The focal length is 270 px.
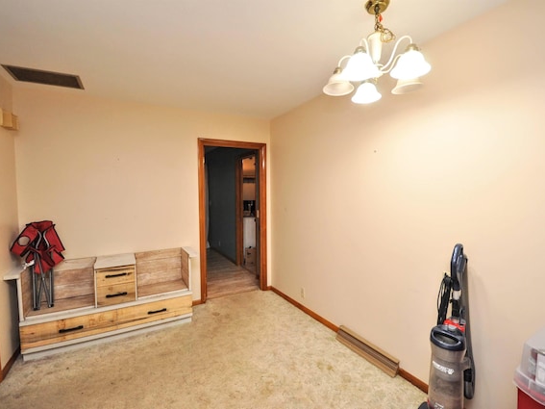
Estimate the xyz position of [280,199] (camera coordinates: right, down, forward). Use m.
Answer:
(0.11, -0.07, 3.77)

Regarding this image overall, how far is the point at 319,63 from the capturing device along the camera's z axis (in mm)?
2180

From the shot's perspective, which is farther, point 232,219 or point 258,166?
point 232,219

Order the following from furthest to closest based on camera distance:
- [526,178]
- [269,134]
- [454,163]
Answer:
[269,134]
[454,163]
[526,178]

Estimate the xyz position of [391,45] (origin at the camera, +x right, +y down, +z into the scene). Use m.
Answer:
(0.85, -1.13, 1.89)

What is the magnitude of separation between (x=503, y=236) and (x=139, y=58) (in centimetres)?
278

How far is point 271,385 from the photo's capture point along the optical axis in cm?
207

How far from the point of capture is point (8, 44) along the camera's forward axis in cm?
187

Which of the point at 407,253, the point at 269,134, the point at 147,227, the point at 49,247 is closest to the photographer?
the point at 407,253

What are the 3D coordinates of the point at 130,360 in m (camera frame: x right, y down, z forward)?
(-1.28, 1.40, 2.40)

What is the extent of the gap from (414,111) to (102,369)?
329 centimetres

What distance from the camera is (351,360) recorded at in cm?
236

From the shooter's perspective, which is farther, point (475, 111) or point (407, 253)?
point (407, 253)

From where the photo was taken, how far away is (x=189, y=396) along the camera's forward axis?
196 cm

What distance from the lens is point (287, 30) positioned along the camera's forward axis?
5.62 feet

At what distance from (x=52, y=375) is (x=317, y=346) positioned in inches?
90.0

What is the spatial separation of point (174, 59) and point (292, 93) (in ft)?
4.11

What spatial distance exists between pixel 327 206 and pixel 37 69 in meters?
2.92

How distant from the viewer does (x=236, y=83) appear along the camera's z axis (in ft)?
8.40

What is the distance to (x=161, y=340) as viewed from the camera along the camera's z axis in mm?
2716

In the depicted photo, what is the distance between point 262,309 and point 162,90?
9.14 ft

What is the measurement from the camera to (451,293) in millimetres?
1685
